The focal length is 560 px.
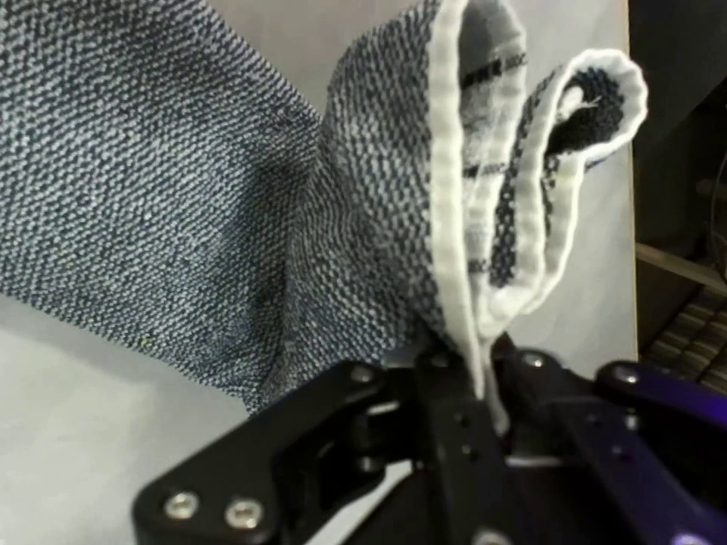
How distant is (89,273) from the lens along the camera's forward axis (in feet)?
0.698

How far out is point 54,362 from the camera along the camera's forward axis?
246 millimetres

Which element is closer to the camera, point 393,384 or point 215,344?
point 393,384

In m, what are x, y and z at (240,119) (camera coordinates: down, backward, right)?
(-0.065, -0.236, -0.052)

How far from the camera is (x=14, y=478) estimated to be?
25.6 cm

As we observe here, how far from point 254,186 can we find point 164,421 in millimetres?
139

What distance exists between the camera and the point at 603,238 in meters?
0.508

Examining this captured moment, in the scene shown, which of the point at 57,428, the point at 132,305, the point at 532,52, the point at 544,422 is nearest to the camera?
the point at 544,422

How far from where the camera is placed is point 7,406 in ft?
0.791

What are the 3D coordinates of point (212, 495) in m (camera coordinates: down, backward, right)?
(0.034, -0.085, -0.023)

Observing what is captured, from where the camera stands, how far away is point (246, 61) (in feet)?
0.753

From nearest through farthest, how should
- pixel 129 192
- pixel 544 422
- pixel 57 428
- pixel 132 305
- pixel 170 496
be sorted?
pixel 170 496 < pixel 544 422 < pixel 129 192 < pixel 132 305 < pixel 57 428

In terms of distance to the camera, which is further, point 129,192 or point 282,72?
point 282,72

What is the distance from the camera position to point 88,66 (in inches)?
7.46

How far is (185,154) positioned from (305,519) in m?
0.171

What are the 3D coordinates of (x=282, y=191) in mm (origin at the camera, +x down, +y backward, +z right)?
(-36, -250, -37)

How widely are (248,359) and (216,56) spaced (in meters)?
0.142

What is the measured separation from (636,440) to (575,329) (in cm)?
48.3

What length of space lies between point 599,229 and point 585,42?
0.177 m

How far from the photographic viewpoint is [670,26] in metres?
0.479

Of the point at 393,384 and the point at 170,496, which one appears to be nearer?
the point at 170,496

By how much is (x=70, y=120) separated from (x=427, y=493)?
0.576ft

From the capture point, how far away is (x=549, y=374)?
0.403ft
